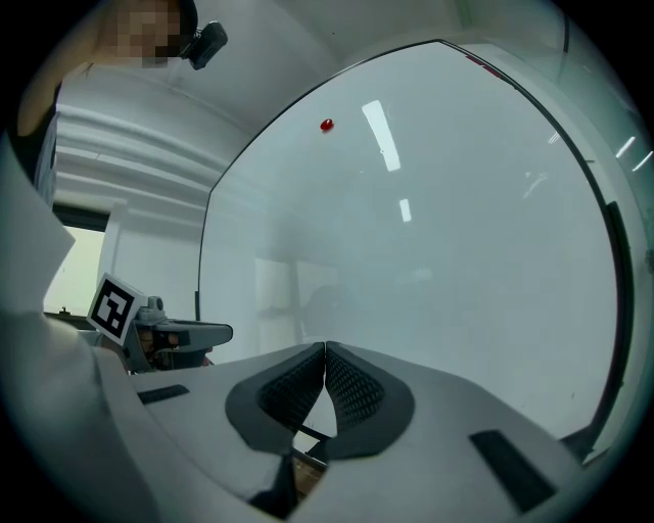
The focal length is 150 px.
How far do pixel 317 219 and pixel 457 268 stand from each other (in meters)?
0.20

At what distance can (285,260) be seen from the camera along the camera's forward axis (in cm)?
27.4

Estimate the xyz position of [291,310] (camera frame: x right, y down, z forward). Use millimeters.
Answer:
(-58, 75, 253)

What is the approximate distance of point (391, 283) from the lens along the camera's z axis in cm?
17.0

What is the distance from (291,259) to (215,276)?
1.354ft

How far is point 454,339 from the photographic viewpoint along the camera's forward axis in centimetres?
12.4

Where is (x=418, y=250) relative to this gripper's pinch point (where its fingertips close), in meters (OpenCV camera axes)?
(0.109, -0.070, 0.050)

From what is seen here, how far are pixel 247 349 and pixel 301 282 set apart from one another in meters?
0.25

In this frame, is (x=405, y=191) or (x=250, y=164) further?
(x=250, y=164)

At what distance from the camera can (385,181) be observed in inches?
7.29

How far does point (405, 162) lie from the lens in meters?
0.17

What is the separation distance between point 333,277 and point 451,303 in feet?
0.48

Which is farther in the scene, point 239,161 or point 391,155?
point 239,161

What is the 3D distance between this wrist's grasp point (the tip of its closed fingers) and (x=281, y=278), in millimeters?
187

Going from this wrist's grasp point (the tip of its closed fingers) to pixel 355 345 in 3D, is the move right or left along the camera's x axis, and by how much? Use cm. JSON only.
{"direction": "right", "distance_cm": 4.4}

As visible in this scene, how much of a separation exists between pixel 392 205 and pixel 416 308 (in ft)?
0.41

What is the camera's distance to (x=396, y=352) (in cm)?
15.5

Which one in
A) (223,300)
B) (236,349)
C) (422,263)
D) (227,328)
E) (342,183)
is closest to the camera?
(422,263)

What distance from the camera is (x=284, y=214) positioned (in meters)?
0.29

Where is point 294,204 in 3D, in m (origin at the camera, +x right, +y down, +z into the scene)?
(-0.060, -0.116, 0.280)

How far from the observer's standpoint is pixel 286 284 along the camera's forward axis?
266mm

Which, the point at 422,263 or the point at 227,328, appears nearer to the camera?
the point at 422,263

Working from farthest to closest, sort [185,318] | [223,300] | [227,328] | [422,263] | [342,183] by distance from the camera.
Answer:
[185,318]
[223,300]
[342,183]
[227,328]
[422,263]

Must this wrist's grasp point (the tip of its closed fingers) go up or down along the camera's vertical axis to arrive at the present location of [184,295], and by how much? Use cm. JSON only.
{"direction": "down", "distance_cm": 18.3}

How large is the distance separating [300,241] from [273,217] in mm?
110

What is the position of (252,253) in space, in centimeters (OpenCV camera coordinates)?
(-17.2, -2.8, 34.3)

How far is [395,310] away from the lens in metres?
0.16
